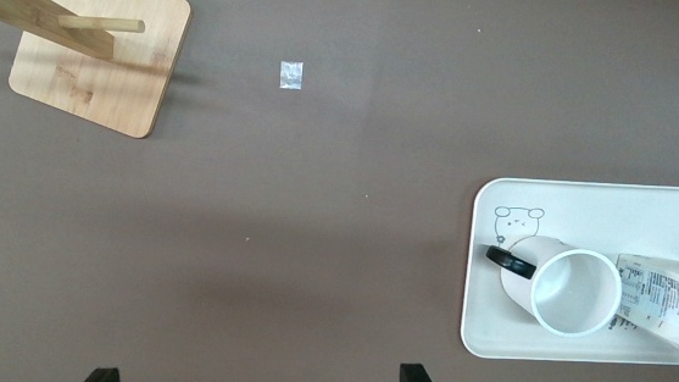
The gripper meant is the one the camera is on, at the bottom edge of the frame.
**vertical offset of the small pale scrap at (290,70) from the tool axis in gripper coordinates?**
172 mm up

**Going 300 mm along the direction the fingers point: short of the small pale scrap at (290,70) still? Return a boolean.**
True

